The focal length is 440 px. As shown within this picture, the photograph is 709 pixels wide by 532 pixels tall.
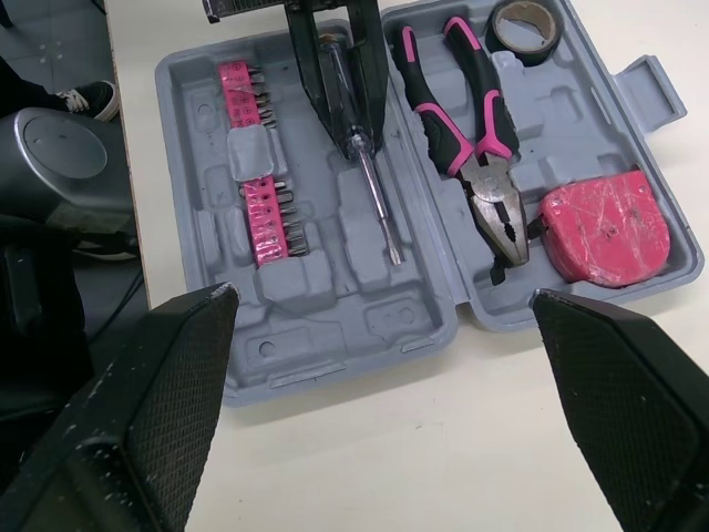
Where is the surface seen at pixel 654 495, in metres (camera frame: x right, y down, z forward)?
(0.044, 0.034, 0.064)

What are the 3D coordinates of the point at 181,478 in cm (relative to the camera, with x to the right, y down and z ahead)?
(-2.8, 3.4, 6.9)

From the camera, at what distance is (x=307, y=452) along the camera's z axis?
205 mm

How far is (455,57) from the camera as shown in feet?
0.869

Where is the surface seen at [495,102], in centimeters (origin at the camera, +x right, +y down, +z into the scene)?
(7.8, -9.3, 24.3)

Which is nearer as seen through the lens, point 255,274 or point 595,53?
point 255,274

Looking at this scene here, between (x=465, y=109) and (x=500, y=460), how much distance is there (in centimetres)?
19.2

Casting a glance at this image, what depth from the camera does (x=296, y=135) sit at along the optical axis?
246mm

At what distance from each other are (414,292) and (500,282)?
0.043 m

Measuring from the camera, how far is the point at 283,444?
20.6cm

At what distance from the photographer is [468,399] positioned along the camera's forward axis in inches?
8.41

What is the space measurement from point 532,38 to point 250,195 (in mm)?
200

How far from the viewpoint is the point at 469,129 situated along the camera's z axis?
0.829 ft

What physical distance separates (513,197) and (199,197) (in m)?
0.167

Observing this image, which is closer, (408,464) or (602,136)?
(408,464)

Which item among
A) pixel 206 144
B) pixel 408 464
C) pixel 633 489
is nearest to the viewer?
pixel 633 489

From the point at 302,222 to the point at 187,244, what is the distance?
5.9 centimetres

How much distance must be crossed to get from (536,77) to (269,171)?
17.0 centimetres

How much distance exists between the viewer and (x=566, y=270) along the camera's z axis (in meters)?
0.223

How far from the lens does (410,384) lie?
21.4 centimetres

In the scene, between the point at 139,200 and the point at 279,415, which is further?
the point at 139,200

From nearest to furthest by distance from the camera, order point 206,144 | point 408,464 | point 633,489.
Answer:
1. point 633,489
2. point 408,464
3. point 206,144

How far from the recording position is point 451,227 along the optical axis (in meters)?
0.224
